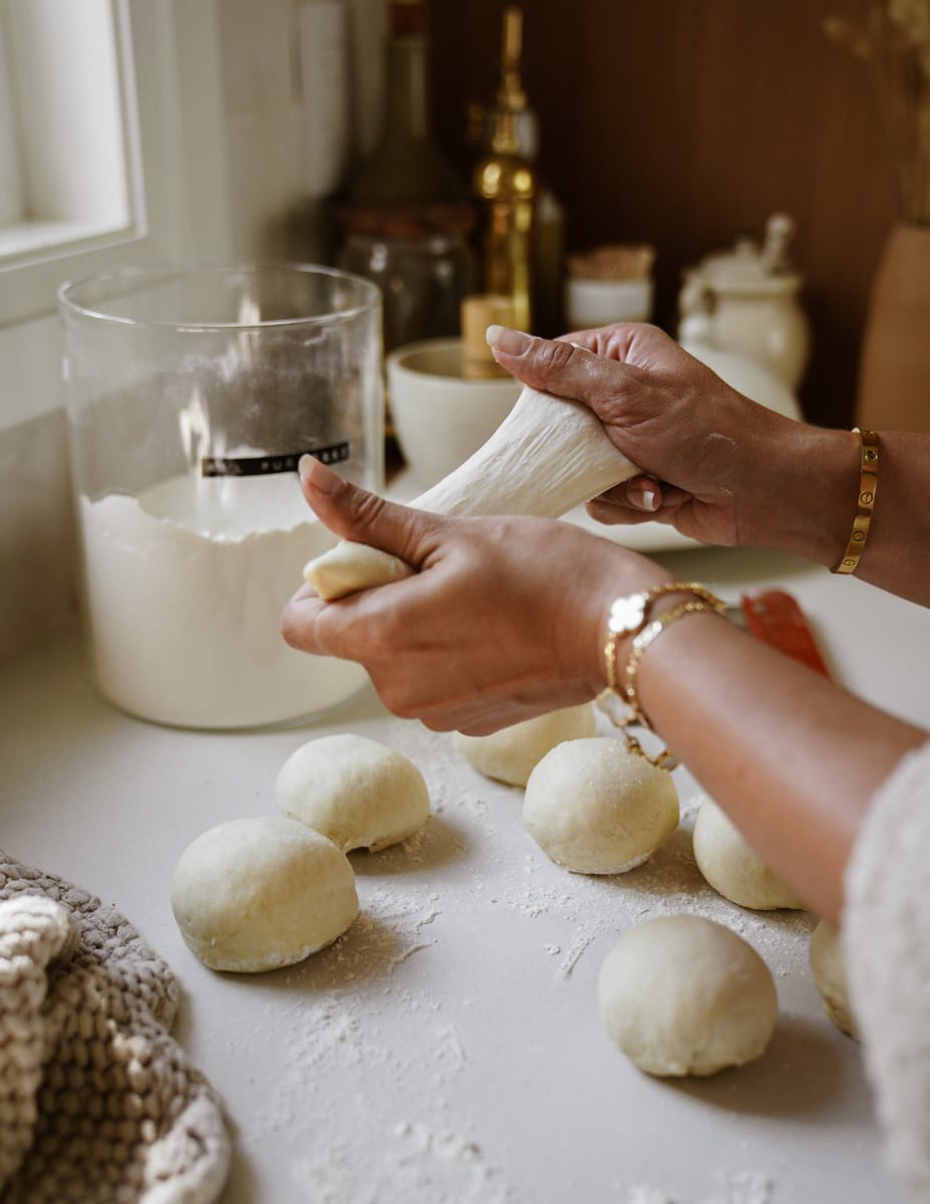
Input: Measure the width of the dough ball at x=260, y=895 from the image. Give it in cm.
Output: 7.4cm
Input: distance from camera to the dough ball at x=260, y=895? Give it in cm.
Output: 73.3cm
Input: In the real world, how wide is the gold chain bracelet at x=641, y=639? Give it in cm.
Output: 6.1cm
